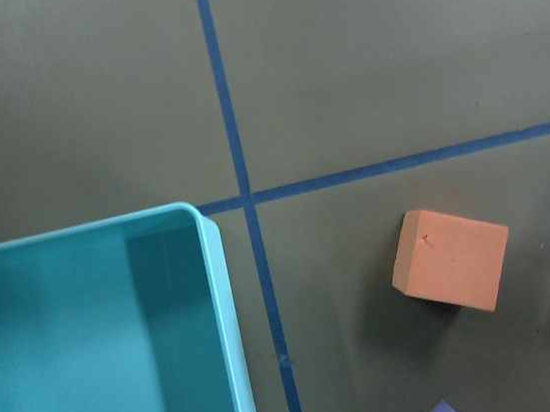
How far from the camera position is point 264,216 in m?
0.393

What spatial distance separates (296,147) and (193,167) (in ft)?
0.296

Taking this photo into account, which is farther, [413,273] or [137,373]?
[137,373]

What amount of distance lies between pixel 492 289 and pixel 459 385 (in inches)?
4.09

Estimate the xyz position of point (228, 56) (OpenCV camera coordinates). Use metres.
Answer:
(-0.040, -0.129, 0.399)

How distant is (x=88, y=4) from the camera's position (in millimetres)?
408

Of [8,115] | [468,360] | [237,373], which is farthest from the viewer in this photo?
[8,115]

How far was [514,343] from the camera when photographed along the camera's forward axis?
378 mm

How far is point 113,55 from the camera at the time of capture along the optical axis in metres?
0.405

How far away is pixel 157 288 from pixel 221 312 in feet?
0.380

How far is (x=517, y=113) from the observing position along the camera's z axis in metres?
0.382

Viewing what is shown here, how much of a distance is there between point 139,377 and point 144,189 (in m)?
0.159

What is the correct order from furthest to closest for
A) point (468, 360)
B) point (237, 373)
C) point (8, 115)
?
1. point (8, 115)
2. point (468, 360)
3. point (237, 373)

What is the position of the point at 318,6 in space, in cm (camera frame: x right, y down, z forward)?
(3.8, -17.2, 39.5)

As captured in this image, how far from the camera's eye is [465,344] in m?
0.380

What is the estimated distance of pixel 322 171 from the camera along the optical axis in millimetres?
391

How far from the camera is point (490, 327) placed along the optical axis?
0.379 m

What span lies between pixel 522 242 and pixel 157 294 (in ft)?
1.007

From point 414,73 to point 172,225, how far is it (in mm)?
239

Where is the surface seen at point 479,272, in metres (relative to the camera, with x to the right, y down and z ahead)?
(0.144, 0.047, 0.325)

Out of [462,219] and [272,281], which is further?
[272,281]

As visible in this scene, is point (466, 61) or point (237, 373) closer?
point (237, 373)

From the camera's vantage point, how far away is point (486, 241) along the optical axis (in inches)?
12.80
